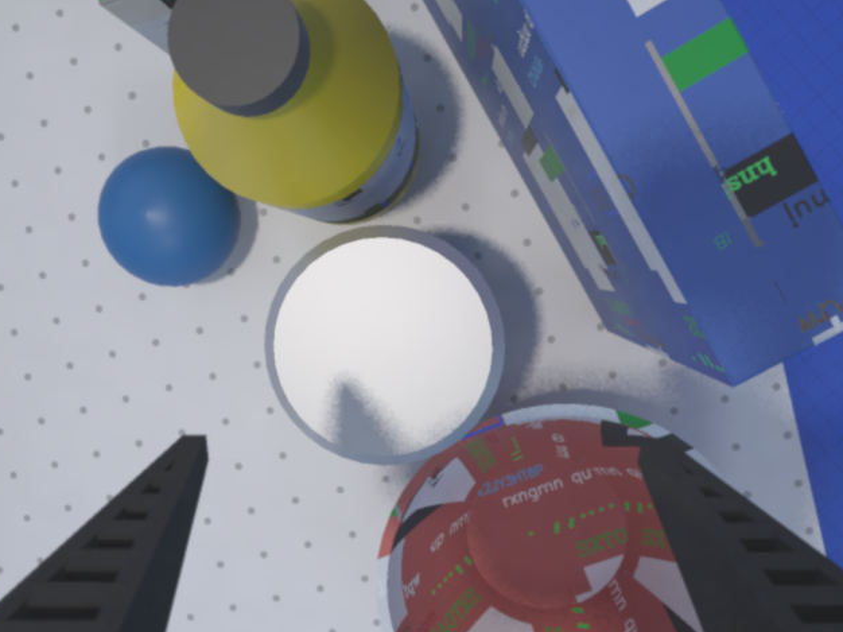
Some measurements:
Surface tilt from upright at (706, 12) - 90 deg
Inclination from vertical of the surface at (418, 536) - 25 deg
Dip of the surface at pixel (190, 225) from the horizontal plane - 37 deg
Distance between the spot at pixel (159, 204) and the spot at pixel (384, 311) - 111mm
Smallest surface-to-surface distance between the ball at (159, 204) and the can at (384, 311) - 40mm
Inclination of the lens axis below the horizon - 85 deg
